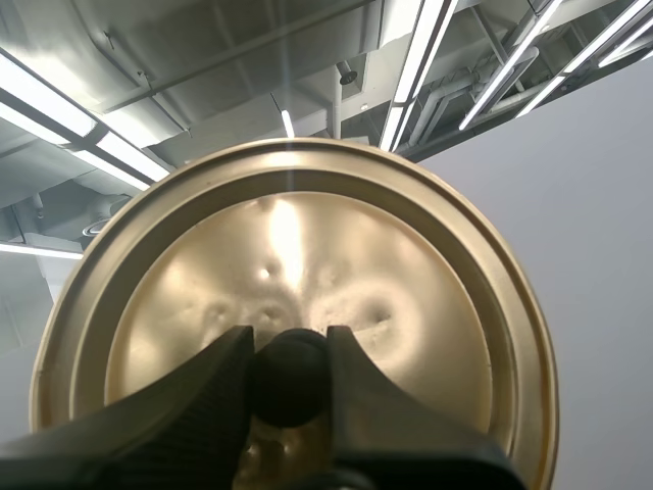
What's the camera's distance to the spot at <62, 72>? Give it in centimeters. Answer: 191.1
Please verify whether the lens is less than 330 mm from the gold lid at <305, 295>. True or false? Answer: True
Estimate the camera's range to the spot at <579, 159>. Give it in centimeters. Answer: 51.5
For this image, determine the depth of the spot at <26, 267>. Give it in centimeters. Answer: 248.7
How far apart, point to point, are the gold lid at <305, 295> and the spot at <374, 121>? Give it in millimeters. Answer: 4004
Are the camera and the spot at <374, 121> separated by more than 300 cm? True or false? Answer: True
